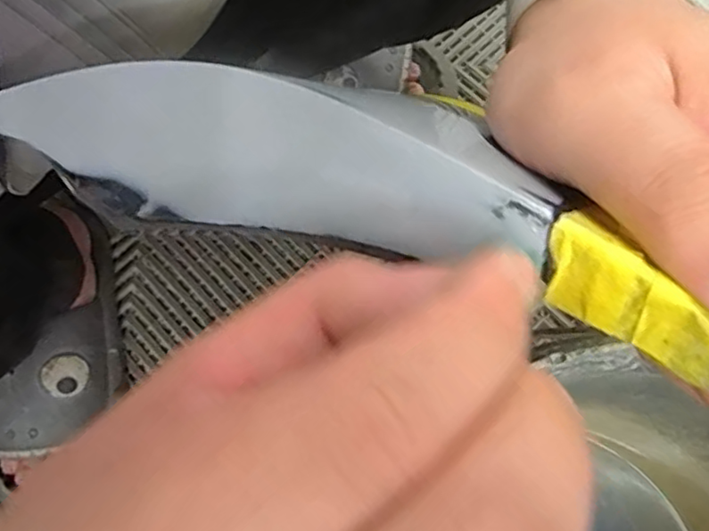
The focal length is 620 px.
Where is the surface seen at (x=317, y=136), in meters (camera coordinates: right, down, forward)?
(-0.008, -0.028, 0.135)

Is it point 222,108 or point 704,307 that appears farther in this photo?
point 222,108

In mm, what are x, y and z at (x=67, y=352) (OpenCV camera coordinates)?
(-247, 75, 545)

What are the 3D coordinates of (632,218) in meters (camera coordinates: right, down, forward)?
(0.051, -0.009, 0.111)

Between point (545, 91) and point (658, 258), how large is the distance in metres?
0.05

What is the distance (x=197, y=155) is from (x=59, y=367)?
46.0 centimetres

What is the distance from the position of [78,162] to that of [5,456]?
0.48 meters

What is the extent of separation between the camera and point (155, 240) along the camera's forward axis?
2.165ft

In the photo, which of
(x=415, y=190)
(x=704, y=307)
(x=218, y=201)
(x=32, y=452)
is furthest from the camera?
(x=32, y=452)

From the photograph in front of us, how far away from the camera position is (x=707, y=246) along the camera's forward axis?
0.328 ft

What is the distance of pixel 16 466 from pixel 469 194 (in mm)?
568

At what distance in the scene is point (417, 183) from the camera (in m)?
0.13

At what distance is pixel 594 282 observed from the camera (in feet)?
0.38

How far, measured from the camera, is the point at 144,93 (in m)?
0.15

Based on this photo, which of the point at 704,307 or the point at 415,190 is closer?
the point at 704,307

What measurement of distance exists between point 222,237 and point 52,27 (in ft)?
1.54

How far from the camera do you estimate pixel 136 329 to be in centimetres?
63.0

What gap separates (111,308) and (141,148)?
51.4 centimetres

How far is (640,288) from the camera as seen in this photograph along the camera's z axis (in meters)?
0.11

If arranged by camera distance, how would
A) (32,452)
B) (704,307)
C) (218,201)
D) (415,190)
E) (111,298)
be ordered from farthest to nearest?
(111,298)
(32,452)
(218,201)
(415,190)
(704,307)

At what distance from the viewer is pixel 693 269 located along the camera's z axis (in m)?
0.10

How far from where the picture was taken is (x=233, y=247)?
25.71 inches

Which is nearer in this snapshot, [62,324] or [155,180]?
[155,180]
